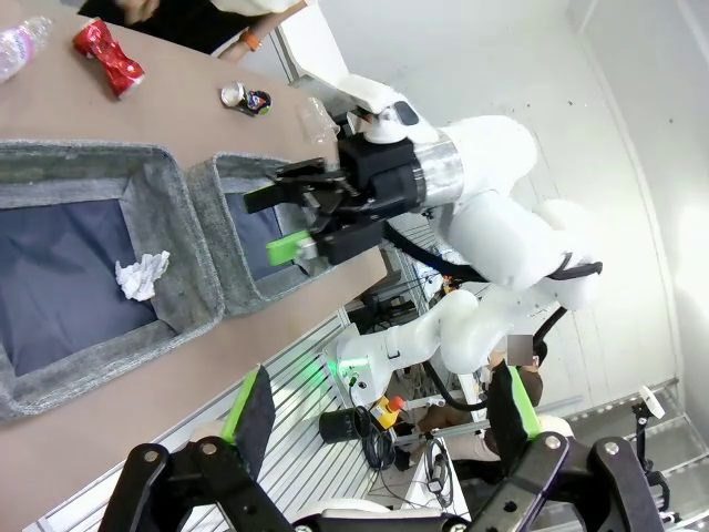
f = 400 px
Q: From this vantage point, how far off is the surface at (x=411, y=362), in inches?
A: Somewhere near 40.3 in.
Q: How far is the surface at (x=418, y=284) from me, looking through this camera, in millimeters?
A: Its depth is about 2025 mm.
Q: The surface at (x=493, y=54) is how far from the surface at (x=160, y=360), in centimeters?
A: They're about 369.6 cm apart.
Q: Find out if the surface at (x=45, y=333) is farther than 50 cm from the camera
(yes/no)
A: no
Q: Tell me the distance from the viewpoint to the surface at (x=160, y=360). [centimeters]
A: Close to 43.6 cm.
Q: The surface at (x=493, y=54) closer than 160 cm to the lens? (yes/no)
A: no
